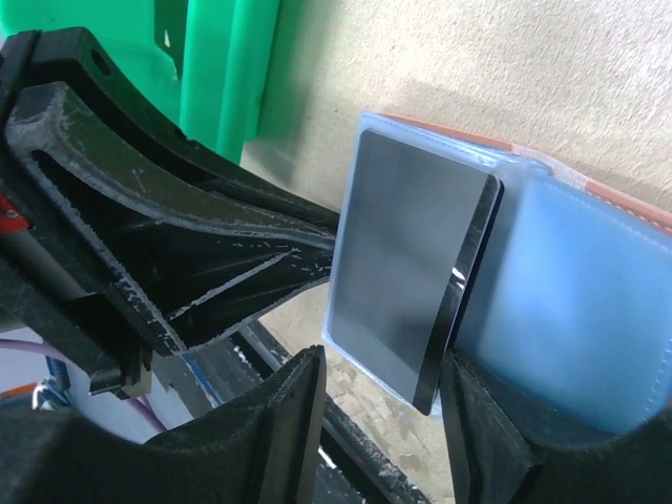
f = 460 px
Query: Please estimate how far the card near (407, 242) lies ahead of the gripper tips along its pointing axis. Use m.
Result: 0.021
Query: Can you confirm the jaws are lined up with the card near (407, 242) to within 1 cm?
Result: Nope
